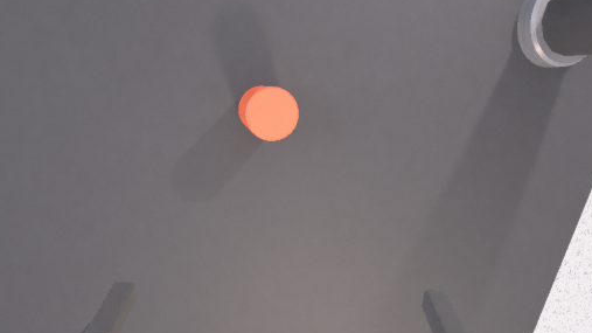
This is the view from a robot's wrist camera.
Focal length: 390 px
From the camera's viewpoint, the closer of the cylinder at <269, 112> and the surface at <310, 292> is the cylinder at <269, 112>.
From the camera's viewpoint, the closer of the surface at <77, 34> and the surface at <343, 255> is the surface at <77, 34>.
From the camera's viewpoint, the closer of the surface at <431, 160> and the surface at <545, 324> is the surface at <431, 160>.
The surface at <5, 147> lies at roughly 12 in from the camera.
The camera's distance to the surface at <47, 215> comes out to 13 in.
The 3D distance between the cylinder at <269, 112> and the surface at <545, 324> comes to 83 in.
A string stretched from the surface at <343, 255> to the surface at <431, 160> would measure 5 in.
